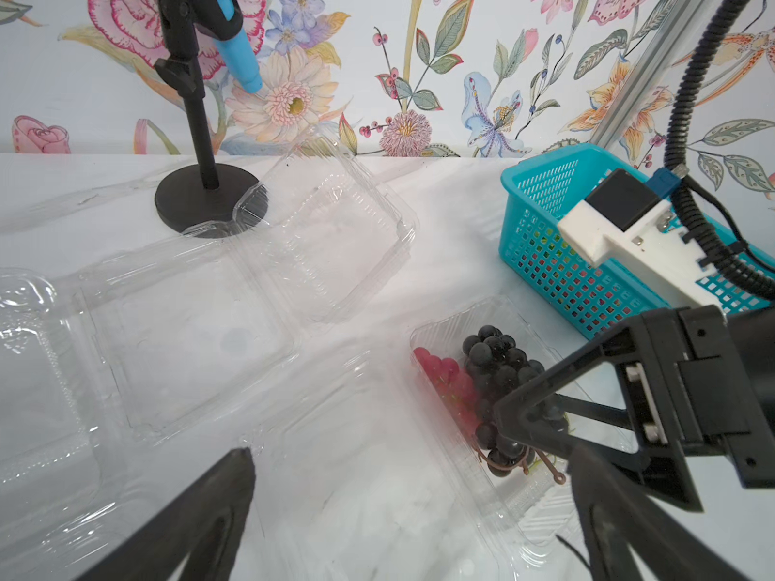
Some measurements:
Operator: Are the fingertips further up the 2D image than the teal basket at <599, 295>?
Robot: no
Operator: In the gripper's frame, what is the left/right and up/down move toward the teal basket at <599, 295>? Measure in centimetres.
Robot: 19.5 to the right; 7.7 down
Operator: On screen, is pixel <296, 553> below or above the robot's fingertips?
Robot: below
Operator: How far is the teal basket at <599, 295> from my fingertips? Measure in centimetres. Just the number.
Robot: 31.5
